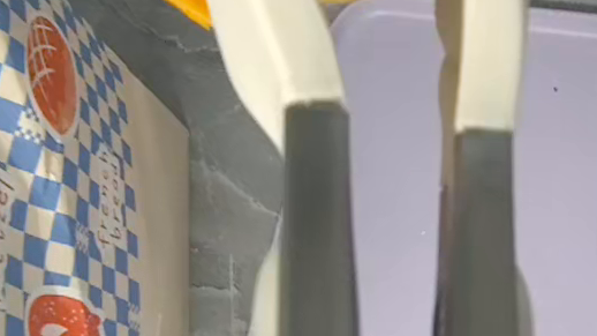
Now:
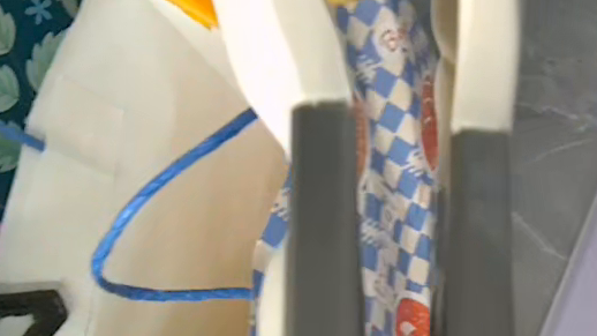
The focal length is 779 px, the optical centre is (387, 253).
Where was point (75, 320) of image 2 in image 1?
out of view
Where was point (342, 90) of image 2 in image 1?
moved
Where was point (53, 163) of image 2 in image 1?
out of view
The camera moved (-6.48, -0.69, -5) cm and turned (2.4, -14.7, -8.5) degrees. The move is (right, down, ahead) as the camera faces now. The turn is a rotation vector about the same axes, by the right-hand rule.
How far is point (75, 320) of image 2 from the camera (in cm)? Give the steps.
In image 1: out of view, so can't triangulate
Estimated depth ≈ 38.1 cm
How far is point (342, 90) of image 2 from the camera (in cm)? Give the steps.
In image 1: it moved, so can't triangulate
Estimated depth ≈ 8.3 cm
